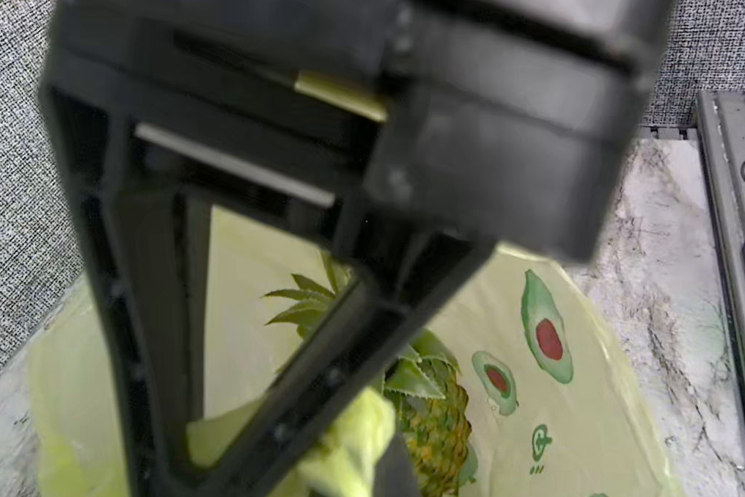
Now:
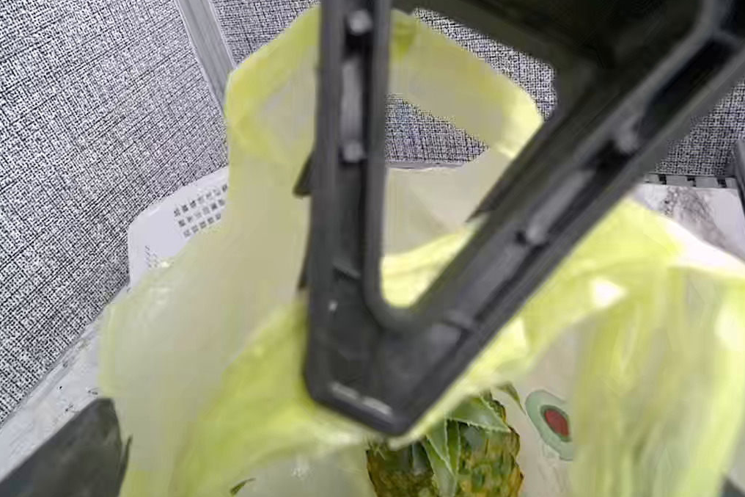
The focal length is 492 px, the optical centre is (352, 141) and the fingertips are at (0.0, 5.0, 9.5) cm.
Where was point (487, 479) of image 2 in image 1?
[433, 434]
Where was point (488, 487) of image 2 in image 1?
[434, 441]
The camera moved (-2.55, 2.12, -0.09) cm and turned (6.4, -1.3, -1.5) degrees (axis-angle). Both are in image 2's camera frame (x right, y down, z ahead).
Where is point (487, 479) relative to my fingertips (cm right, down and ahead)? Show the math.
Match in image 1: (433, 434)
Lens distortion: small
Corrected for the turn = (433, 434) rotated by (-6.4, 1.3, 1.5) degrees = (442, 518)
Disparity in x = 442 - 487 = -45 px
Pixels from centre = 442 - 352 = 90 px
Depth = (focal length · move right - pixels from centre · move ahead) / disparity = (492 · (-2.55) - 90 · (-0.09)) / (-45) = (-1254.6 - (-8.1)) / (-45) = -1246.5 / (-45) = 27.7 cm
Right of the camera ≈ 7.5 cm
Down from the camera ≈ 17.9 cm
From the fingertips = (right, down, depth) - fingertips = (7.5, 17.9, 27.7) - (0.0, 5.0, 9.5) = (7.5, 12.9, 18.2) cm
Would closing now pinch that exact spot? no
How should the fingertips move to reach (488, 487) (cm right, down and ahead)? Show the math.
Match in image 1: (434, 441)
Lens distortion: small
Corrected for the turn = (434, 441) rotated by (-6.4, 1.3, 1.5) degrees = (443, 526)
Disparity in x = 443 - 488 = -45 px
Pixels from centre = 443 - 352 = 91 px
Depth = (focal length · move right - pixels from centre · move ahead) / disparity = (492 · (-2.55) - 91 · (-0.09)) / (-45) = (-1254.6 - (-8.19)) / (-45) = -1246.41 / (-45) = 27.7 cm
Right of the camera ≈ 7.6 cm
Down from the camera ≈ 18.2 cm
From the fingertips = (right, down, depth) - fingertips = (7.6, 18.2, 27.7) - (0.0, 5.0, 9.5) = (7.6, 13.2, 18.2) cm
Would closing now pinch that exact spot? no
